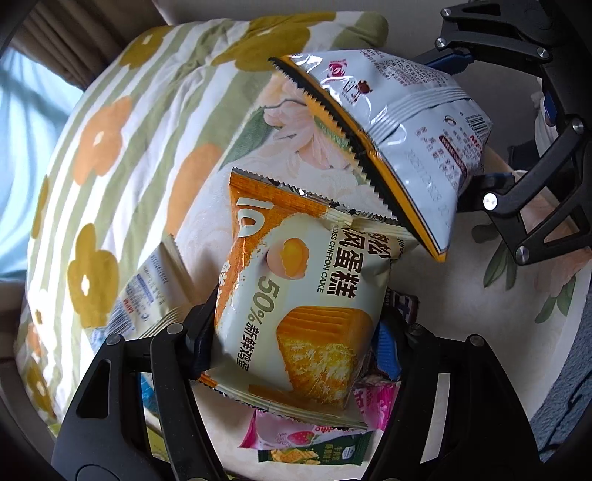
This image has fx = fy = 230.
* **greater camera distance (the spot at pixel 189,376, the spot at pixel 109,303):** the spot at pixel 109,303
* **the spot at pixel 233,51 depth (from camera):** 15.8 inches
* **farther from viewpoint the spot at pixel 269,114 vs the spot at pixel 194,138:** the spot at pixel 194,138
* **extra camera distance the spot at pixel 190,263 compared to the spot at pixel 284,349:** 4.1 inches
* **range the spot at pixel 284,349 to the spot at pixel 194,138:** 16.9 inches
